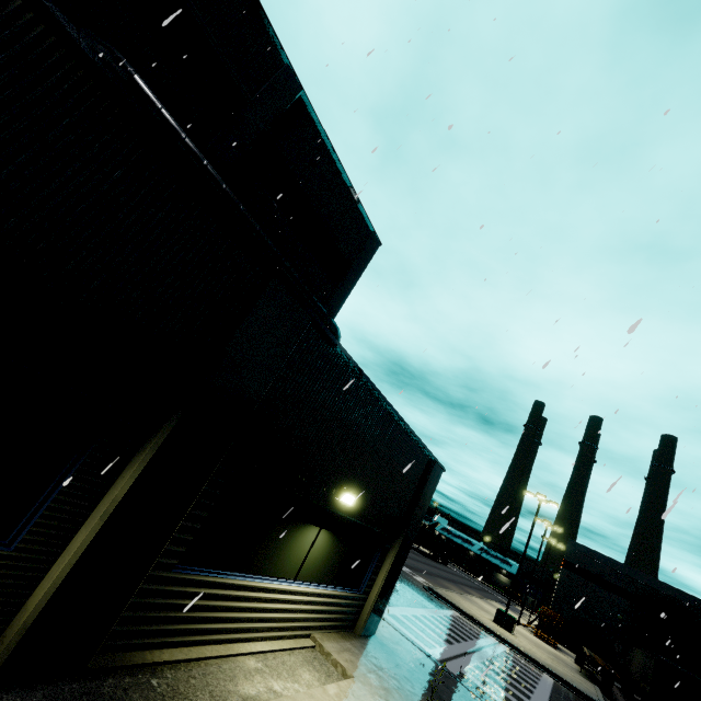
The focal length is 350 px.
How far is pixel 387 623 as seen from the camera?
37.1 feet

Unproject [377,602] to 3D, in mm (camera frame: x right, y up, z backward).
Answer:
(718, -6759, -9383)

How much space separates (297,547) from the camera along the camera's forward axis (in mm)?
6895

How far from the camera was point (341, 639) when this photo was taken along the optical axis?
27.0 ft

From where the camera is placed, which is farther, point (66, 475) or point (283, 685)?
point (283, 685)

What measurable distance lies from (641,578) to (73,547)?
54.5m

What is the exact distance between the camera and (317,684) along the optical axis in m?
6.25

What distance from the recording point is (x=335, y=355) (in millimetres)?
6457

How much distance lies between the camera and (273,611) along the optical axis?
6.52 m

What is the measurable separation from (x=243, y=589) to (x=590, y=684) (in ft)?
103

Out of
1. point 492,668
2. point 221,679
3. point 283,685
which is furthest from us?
point 492,668

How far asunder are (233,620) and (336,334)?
12.2 metres

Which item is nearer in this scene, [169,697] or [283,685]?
[169,697]

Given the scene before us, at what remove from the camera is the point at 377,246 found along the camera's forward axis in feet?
63.2

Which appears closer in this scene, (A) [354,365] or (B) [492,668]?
(A) [354,365]

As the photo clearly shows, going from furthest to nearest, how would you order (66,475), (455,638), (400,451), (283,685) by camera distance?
1. (455,638)
2. (400,451)
3. (283,685)
4. (66,475)

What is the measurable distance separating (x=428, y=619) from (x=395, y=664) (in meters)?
9.72

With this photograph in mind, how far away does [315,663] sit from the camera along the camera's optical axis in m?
6.90

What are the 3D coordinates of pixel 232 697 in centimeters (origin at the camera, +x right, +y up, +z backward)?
(-162, -478, -484)

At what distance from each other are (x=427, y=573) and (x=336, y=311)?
32.1 meters

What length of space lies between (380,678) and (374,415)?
18.1ft

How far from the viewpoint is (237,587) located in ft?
18.7

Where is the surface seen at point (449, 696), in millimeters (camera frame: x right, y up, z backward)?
(2424, -8450, -8570)
